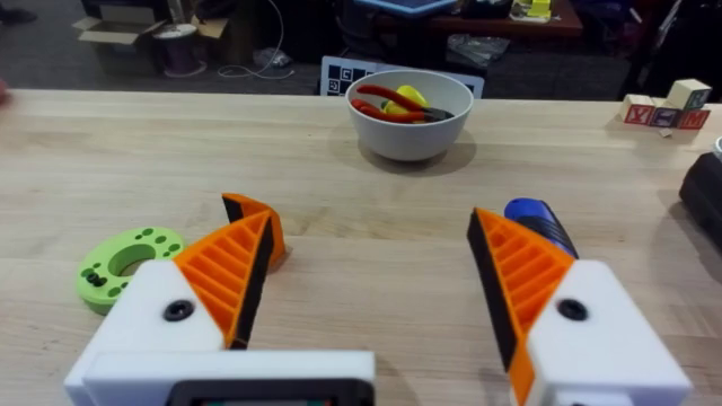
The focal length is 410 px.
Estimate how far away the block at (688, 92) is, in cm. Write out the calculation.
True span ≈ 3.9 cm
Opposite edges: (681, 108), (695, 80)
Span in the image = √((695 − 681)² + (108 − 80)²) = 31 px
Depth = focal length × true span ÷ span in the image = 410 × 3.9 ÷ 31 = 51.6 cm
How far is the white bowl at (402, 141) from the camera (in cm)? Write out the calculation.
True span ≈ 12.7 cm
Opposite edges: (351, 115), (467, 115)
Span in the image = 467 − 351 = 116 px
Depth = focal length × true span ÷ span in the image = 410 × 12.7 ÷ 116 = 44.9 cm
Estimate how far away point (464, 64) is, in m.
2.862
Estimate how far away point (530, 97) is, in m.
2.599
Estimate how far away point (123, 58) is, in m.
3.147
